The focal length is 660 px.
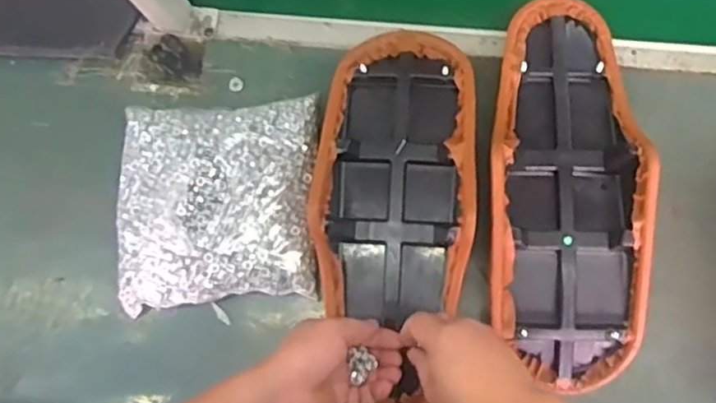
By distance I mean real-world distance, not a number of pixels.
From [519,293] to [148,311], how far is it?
45.9 centimetres

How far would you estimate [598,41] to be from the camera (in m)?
0.794

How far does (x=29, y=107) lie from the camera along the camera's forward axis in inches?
36.61

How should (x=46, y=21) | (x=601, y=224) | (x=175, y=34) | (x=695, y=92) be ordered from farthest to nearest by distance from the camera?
(x=46, y=21), (x=175, y=34), (x=695, y=92), (x=601, y=224)

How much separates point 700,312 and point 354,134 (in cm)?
46.9

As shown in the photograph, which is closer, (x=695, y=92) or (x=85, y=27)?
(x=695, y=92)

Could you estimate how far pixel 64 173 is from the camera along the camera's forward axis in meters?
0.935

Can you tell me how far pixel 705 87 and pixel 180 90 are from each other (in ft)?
2.303

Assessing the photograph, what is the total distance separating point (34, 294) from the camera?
882 millimetres

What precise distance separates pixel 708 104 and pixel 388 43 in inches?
16.76

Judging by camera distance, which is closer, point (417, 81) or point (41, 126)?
point (417, 81)

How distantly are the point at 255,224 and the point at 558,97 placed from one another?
1.298 feet

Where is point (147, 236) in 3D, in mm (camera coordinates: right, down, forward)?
(-247, 40, 812)

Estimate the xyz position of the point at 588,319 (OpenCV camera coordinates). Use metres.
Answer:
(0.263, 0.134, 0.730)

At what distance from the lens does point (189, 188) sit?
0.817 metres

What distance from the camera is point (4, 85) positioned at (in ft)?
3.078

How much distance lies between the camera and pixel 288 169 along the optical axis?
0.820 meters

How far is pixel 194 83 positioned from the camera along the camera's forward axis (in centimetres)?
91.5

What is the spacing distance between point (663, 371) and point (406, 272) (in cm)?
32.6

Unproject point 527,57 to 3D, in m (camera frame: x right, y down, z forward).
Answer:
(0.213, -0.180, 0.797)

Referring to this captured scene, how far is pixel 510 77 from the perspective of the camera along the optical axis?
2.605 feet

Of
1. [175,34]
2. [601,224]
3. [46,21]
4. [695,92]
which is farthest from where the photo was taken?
[46,21]

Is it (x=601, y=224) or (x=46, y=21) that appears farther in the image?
(x=46, y=21)
